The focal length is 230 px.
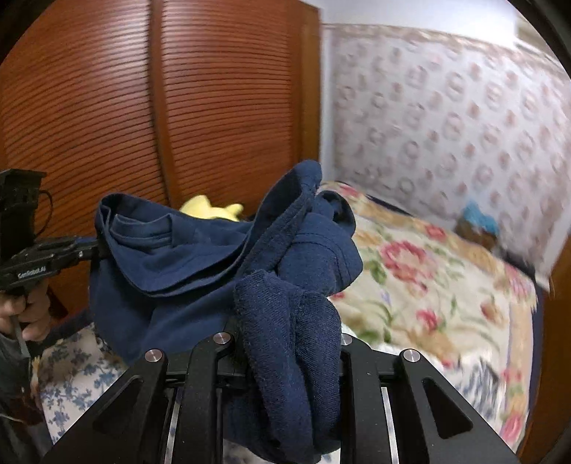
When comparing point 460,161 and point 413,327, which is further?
point 460,161

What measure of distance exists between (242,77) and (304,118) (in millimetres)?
449

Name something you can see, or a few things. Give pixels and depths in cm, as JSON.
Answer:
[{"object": "slatted wooden wardrobe", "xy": [176, 102], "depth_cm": 65.5}, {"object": "floral bed", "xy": [416, 287], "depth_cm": 72.2}]

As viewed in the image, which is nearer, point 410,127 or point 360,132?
point 410,127

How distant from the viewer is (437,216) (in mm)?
1560

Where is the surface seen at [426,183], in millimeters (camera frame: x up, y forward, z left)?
(387, 1537, -1132)

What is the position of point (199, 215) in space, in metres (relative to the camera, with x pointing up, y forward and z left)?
(0.048, 0.623, 0.248)

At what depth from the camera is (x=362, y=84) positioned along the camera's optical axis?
1.54m

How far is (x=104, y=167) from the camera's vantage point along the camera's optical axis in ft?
1.92

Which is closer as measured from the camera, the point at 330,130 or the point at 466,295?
the point at 466,295

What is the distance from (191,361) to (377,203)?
4.290 ft

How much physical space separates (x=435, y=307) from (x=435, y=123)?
1391mm

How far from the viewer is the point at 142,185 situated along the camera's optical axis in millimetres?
727

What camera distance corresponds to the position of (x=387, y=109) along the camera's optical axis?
4.953 ft

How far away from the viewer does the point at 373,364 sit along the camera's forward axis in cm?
6.1

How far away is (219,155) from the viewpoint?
88.5 centimetres

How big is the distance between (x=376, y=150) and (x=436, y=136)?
1.804ft

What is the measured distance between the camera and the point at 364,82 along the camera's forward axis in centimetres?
152.1
